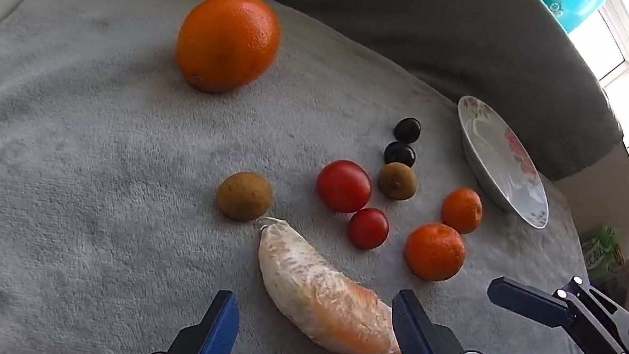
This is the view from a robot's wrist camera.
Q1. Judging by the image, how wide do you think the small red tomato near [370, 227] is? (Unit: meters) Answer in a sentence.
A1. The small red tomato near [370, 227] is approximately 0.024 m in width.

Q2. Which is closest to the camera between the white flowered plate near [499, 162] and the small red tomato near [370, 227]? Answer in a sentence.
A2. When the white flowered plate near [499, 162] and the small red tomato near [370, 227] are compared by distance to the camera, the closer is the small red tomato.

